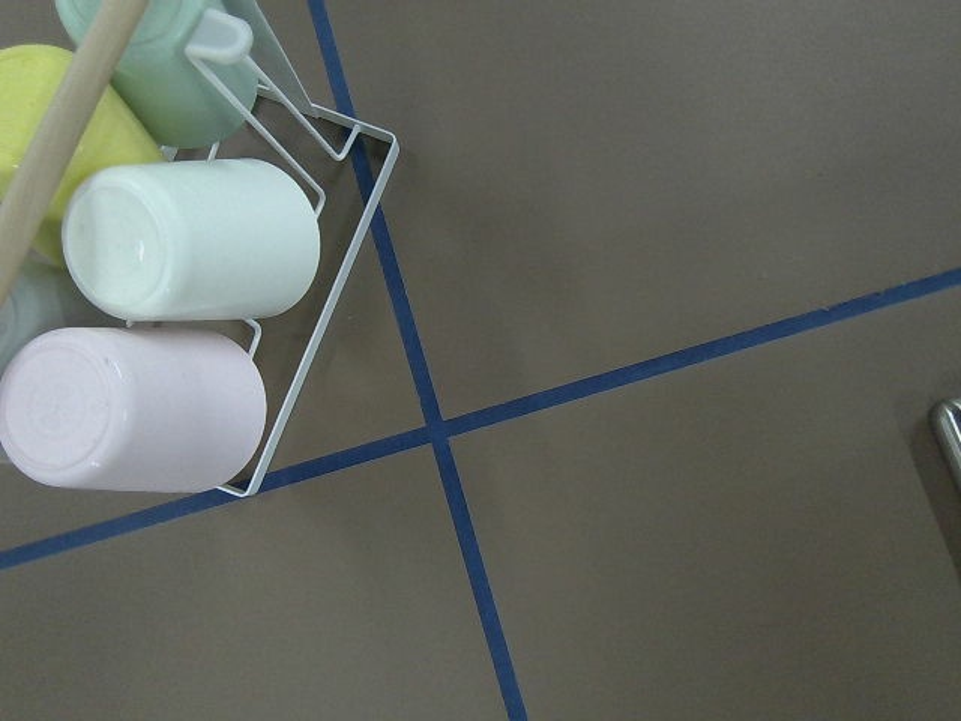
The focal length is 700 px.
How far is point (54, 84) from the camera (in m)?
0.272
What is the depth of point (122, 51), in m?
0.269
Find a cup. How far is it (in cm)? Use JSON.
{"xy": [195, 239], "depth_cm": 26.3}
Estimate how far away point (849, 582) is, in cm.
38.4
